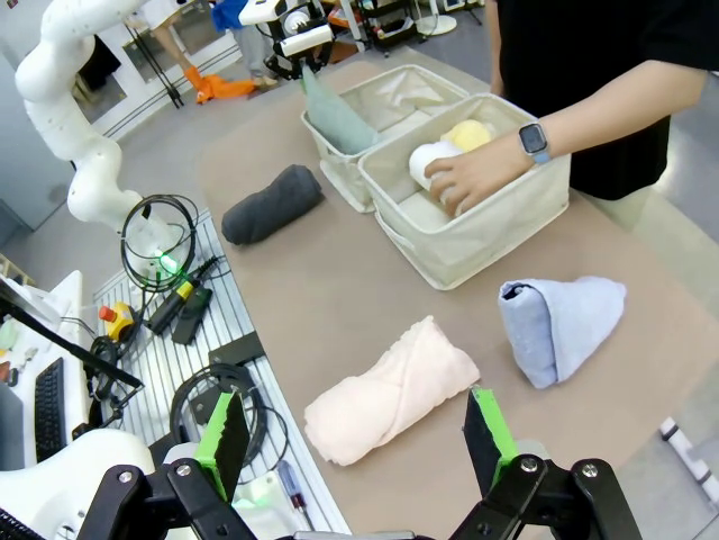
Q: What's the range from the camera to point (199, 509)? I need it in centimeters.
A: 7.6 centimeters
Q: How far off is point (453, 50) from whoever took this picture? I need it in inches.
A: 107.4 inches
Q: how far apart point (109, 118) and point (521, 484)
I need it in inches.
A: 186.9 inches
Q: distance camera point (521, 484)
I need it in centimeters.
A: 8.6 centimeters
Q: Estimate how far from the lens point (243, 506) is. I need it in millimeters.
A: 629 millimeters
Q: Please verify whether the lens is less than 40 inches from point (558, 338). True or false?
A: true
